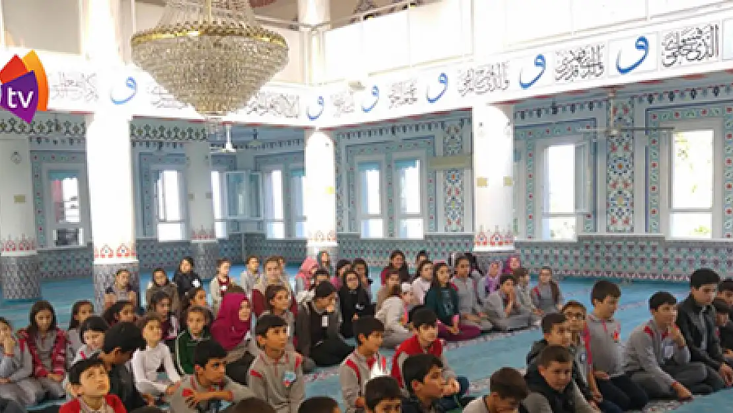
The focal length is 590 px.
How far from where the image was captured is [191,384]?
2.55 metres

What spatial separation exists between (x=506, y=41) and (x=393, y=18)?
1.59 meters

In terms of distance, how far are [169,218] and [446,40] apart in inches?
303

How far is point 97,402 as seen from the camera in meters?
2.30

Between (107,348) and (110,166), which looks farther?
(110,166)

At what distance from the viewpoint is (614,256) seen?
26.6 feet

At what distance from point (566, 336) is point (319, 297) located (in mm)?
1946

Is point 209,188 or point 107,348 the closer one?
point 107,348

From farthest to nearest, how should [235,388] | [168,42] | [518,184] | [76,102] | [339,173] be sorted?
[339,173] > [518,184] > [76,102] > [168,42] > [235,388]

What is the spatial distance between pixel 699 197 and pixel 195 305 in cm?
647

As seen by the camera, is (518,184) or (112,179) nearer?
(112,179)

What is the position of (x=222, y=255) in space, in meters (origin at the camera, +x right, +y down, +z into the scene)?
(-3.15, 1.07, 12.97)

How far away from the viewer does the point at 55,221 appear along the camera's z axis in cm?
1084

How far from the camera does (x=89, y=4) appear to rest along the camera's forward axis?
19.5 feet

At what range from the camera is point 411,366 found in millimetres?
2504

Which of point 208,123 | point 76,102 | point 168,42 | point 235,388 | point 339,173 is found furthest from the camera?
point 339,173

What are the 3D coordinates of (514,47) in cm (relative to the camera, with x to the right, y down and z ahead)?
(152, -163, 611)

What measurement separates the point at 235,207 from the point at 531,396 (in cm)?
1119

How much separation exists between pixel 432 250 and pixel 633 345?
21.3 ft

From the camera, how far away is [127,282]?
5.40 m

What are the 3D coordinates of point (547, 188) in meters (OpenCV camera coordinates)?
(2.68, -0.26, 8.80)

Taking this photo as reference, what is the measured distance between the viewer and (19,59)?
545cm

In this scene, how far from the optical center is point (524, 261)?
896 centimetres
